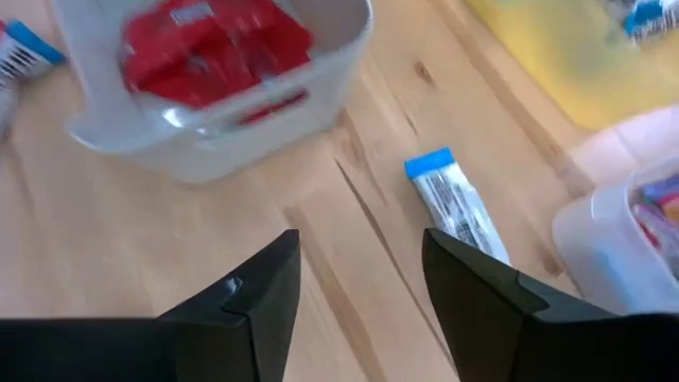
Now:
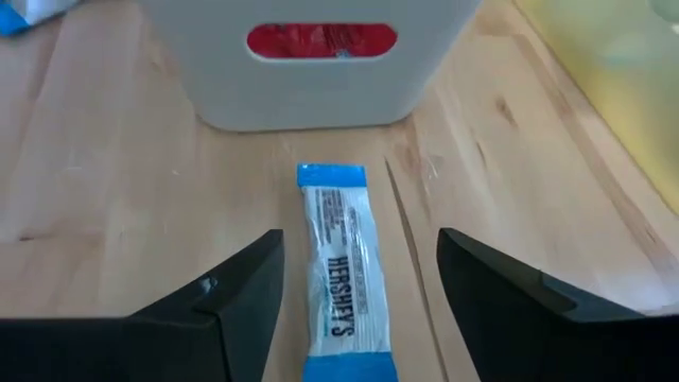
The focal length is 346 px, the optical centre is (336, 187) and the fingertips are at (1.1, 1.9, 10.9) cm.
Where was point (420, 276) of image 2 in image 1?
[392, 257]
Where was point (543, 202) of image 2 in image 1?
[469, 149]
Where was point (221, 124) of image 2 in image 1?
[196, 180]
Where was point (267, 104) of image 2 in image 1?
[227, 160]
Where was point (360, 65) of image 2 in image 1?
[289, 115]
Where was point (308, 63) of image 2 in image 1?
[248, 131]
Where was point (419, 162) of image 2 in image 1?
[362, 150]
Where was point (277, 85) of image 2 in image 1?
[230, 149]
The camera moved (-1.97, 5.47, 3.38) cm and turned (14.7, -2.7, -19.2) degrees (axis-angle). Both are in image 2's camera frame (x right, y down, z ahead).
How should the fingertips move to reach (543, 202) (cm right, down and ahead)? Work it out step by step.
In image 1: (469, 149)
Lens distortion: small
With the camera's turn undone = (469, 149) rotated by (-14.7, 2.7, 19.2) degrees = (481, 288)
Parallax in y = 288 − 202 = 86 px
Pixels from centre = 288 − 187 = 101 px
Depth = (focal length × move down − pixels from centre × move ahead) / parallax = (346 × 5.47 − 101 × 3.38) / 86 = (1892.62 − 341.38) / 86 = 1551.24 / 86 = 18.0 cm
Right of the camera = (x − centre x) × depth / focal length = (543 − 336) × 18.0 / 346 = 10.8 cm
Down from the camera = (y − centre y) × depth / focal length = (202 − 187) × 18.0 / 346 = 0.8 cm
From the fingertips = (right, down, depth) − fingertips = (10.8, 0.8, 18.0) − (1.1, 1.9, 10.9) = (9.7, -1.1, 7.1) cm
Would the fingertips close on that exact spot? no
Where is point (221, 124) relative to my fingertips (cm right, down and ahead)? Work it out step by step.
In image 1: (196, 180)
Lens distortion: small
With the camera's turn undone = (196, 180) rotated by (-14.7, 2.7, 19.2) degrees = (208, 224)
Parallax in y = 224 − 124 = 100 px
Pixels from centre = 224 − 187 = 37 px
Depth = (focal length × move down − pixels from centre × move ahead) / parallax = (346 × 5.47 − 37 × 3.38) / 100 = (1892.62 − 125.06) / 100 = 1767.56 / 100 = 17.7 cm
Right of the camera = (x − centre x) × depth / focal length = (221 − 336) × 17.7 / 346 = -5.9 cm
Down from the camera = (y − centre y) × depth / focal length = (124 − 187) × 17.7 / 346 = -3.2 cm
From the fingertips = (right, down, depth) − fingertips = (-5.9, -3.2, 17.7) − (1.1, 1.9, 10.9) = (-7.0, -5.1, 6.8) cm
Would the fingertips close on that exact spot? no
